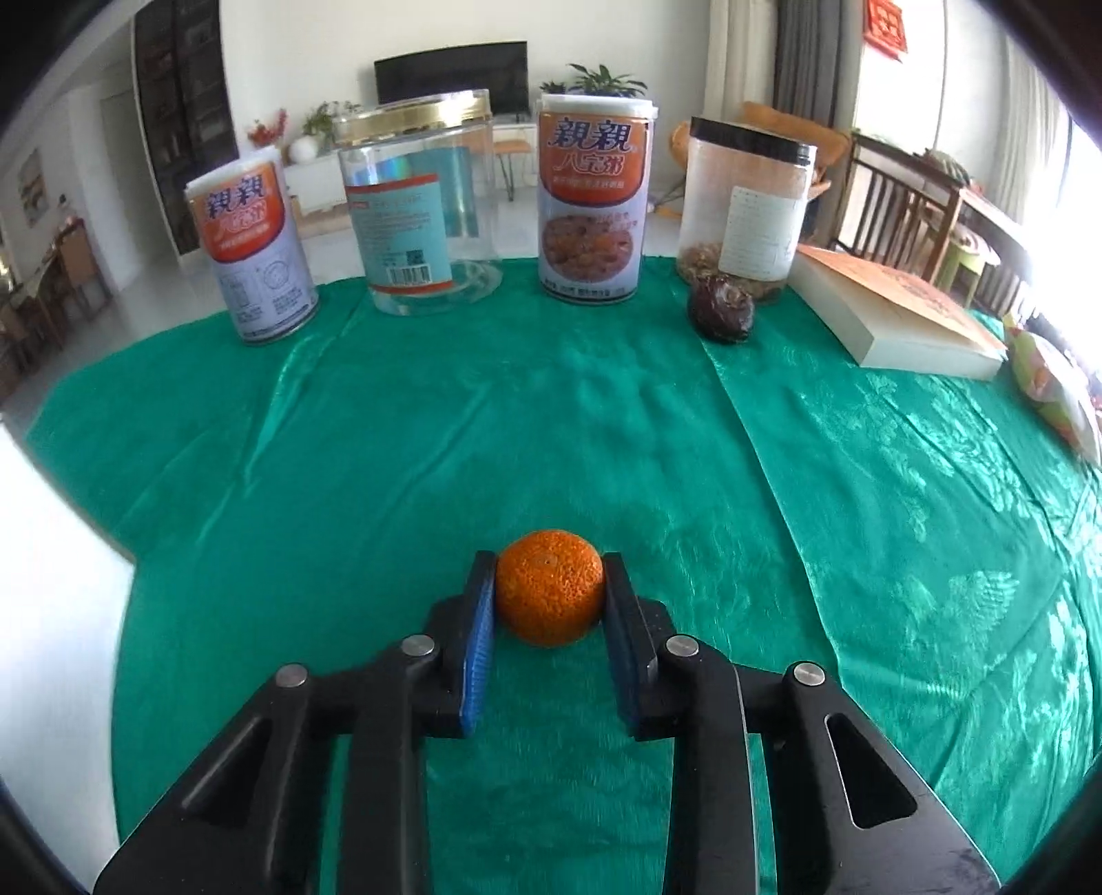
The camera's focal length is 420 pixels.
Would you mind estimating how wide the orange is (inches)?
around 1.1 inches
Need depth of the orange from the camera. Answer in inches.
around 4.0 inches
